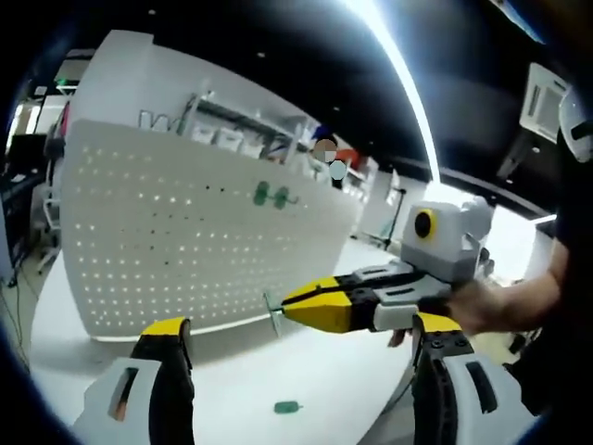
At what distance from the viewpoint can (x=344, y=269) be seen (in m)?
1.062

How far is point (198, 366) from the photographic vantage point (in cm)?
26.1

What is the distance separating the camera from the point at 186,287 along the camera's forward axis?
0.983ft

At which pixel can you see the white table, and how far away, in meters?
(241,371), 0.291 meters

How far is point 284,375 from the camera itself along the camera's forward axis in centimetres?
31.2

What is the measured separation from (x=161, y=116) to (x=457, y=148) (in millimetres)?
5054

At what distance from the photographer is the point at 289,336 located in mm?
440

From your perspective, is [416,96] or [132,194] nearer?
[132,194]

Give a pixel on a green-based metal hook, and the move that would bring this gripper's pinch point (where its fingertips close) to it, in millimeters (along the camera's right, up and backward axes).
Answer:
(273,313), offset (-17, -14, -12)

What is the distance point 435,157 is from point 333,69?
8.313ft

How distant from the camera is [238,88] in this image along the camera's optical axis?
232.9 centimetres

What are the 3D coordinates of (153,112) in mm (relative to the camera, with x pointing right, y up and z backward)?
(-1877, 1465, -1672)

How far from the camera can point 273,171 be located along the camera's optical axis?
0.350 meters

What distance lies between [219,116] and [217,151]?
258.3cm

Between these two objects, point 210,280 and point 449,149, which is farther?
point 449,149

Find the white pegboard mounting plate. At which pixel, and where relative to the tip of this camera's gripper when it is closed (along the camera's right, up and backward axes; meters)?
(176, 250), offset (-0.194, 0.013, -0.144)

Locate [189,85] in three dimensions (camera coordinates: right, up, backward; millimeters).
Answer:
(-1493, 1910, -1835)

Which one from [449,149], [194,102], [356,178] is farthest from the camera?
[356,178]

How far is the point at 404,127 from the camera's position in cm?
304.7

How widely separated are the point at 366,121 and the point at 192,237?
3965 millimetres
